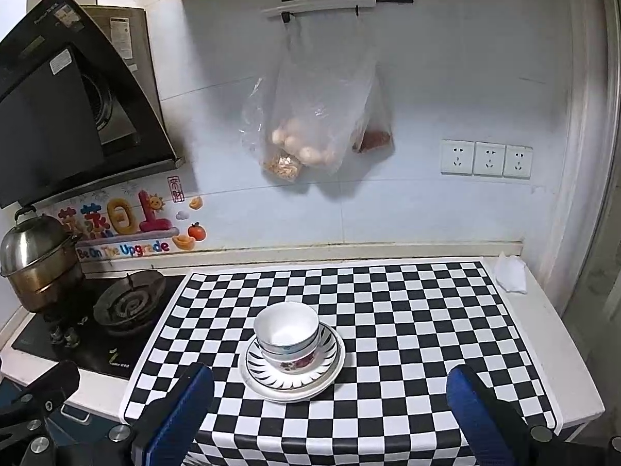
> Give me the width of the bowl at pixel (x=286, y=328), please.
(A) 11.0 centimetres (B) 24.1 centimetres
A
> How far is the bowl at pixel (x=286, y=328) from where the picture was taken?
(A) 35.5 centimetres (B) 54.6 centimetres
B
